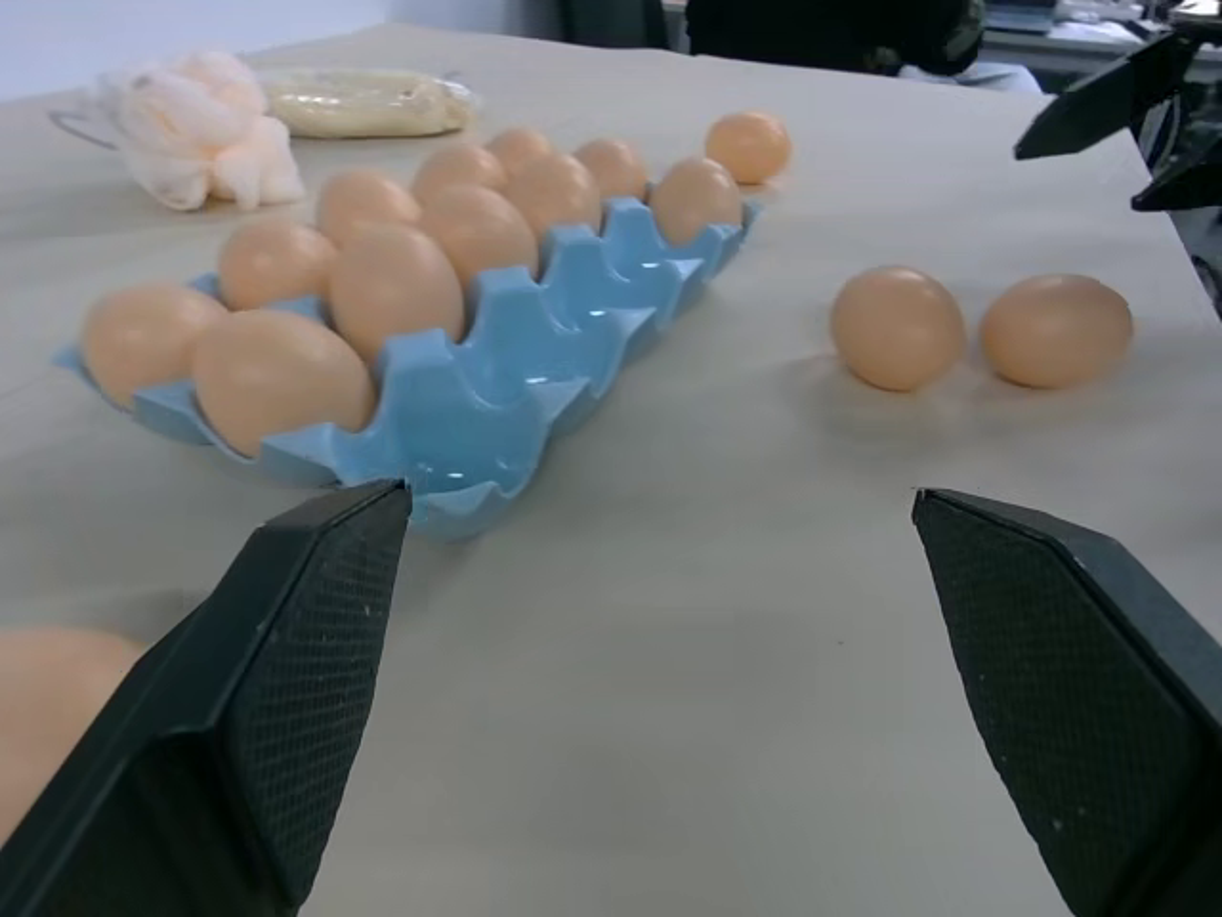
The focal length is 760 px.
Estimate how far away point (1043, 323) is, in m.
0.239
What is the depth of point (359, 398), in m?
0.192
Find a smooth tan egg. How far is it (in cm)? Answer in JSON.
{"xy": [273, 371], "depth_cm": 18.2}
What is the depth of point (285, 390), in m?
0.181
